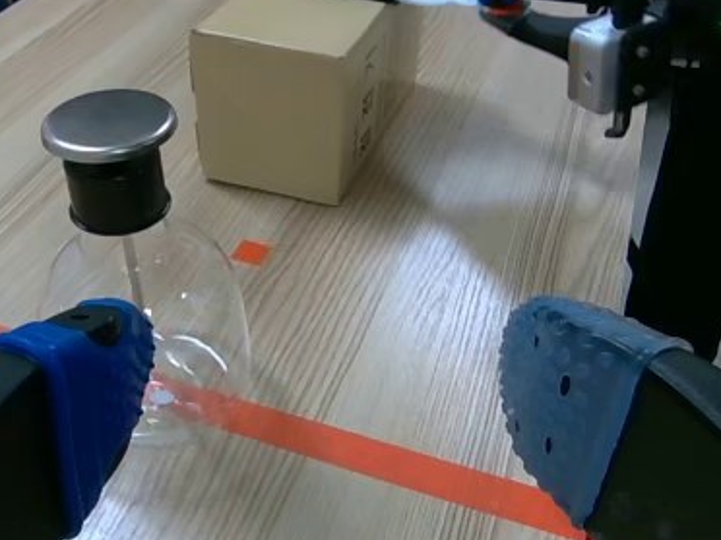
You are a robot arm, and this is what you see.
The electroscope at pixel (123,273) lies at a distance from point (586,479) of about 22.4 cm.
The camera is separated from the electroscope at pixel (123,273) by 29.6 cm.
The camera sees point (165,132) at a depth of 26.6 cm.
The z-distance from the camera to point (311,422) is 36.1 cm.
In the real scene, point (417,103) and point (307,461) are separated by 32.9 cm, point to point.
